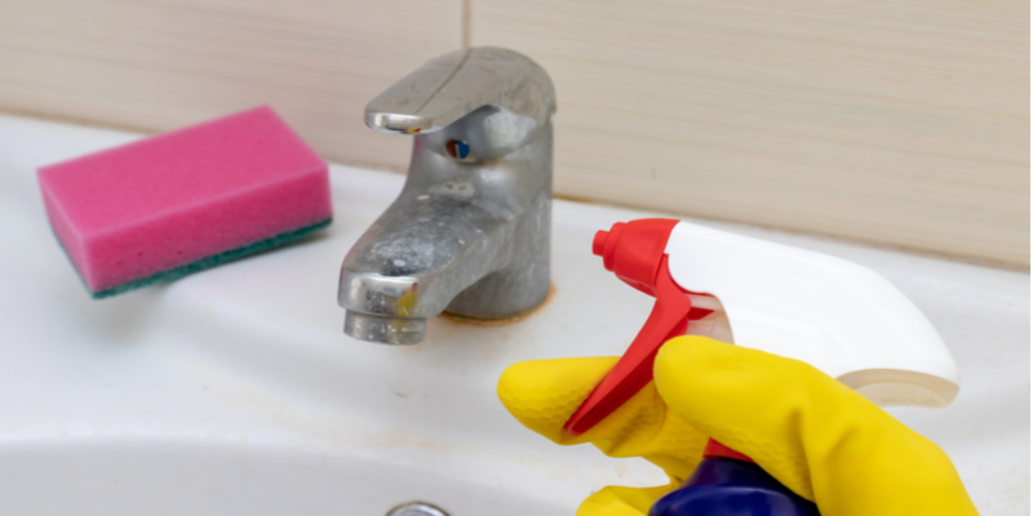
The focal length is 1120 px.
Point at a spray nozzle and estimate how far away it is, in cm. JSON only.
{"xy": [660, 327], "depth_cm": 30.8}
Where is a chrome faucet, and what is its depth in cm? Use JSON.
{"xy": [459, 199], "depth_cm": 39.5}
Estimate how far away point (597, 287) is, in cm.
46.7
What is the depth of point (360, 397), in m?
0.43
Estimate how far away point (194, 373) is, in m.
0.45
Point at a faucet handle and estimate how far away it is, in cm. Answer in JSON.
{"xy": [462, 92], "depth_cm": 35.9}
